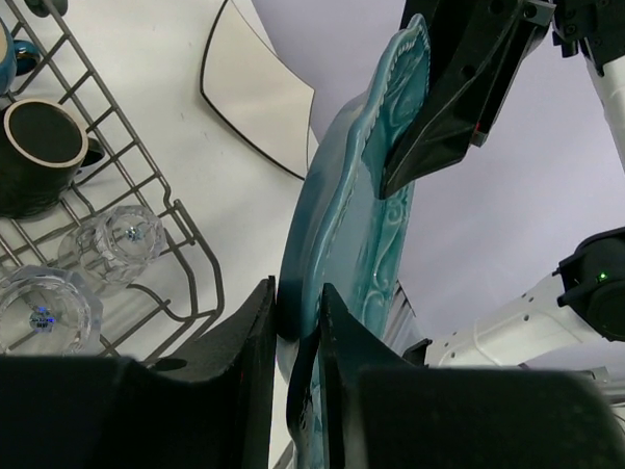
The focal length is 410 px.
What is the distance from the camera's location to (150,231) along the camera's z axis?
315 mm

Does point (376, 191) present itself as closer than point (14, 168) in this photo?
Yes

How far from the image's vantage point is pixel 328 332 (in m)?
0.10

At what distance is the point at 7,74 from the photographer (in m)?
0.28

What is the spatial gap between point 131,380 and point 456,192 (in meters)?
0.74

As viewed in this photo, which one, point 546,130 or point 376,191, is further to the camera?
point 546,130

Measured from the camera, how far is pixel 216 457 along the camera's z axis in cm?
6.1

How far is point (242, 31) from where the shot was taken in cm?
62.5

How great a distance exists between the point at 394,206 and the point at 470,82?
84mm

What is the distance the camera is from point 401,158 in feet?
0.75

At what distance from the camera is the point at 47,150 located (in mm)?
266

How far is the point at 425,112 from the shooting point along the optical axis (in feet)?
0.74

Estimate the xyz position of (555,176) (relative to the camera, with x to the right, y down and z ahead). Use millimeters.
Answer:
(389, -93, 642)

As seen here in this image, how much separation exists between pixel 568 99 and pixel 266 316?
2.188 feet

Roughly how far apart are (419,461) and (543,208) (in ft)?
2.44

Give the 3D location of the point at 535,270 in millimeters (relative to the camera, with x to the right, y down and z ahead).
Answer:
(395, 65, 712)

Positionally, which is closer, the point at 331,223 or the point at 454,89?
the point at 331,223

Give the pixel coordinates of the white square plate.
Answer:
(251,104)
